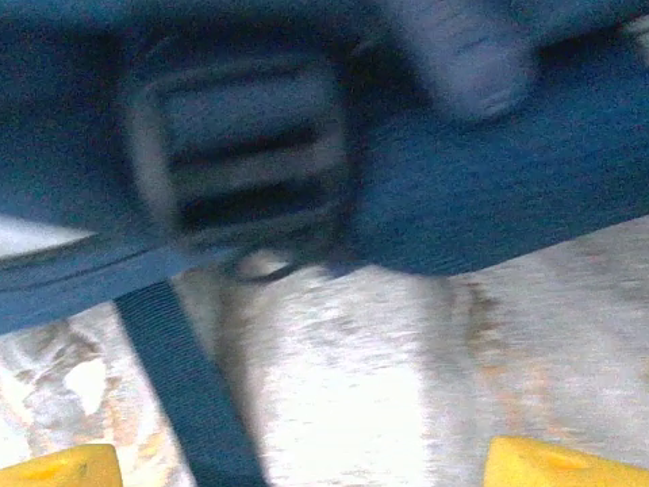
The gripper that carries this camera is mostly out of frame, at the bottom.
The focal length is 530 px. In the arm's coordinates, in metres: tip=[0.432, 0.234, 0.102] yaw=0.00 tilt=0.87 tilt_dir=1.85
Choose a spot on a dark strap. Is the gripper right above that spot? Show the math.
Dark strap: pixel (200, 455)
Spot straight below the gripper: (381, 467)
Offset right in the image ~ -0.062 m
Offset up in the image ~ 0.005 m
Image right, in the arm's axes = (cos(yaw), sin(yaw)) = (cos(0.00), sin(0.00)) = (1.000, 0.000)
Image up, in the arm's axes = (-sin(yaw), cos(yaw)) = (0.000, 1.000)
Move = offset right * image right + offset up * image up = -0.062 * (1.000, 0.000) + 0.005 * (0.000, 1.000) = (-0.062, 0.005) m
New position = tip + move = (0.432, 0.234) + (-0.062, 0.005) = (0.370, 0.239) m
Distance to move = sqrt((-0.062)**2 + 0.005**2) = 0.062 m
Lined up (within 0.02 m)? 0.062 >= 0.02, so no
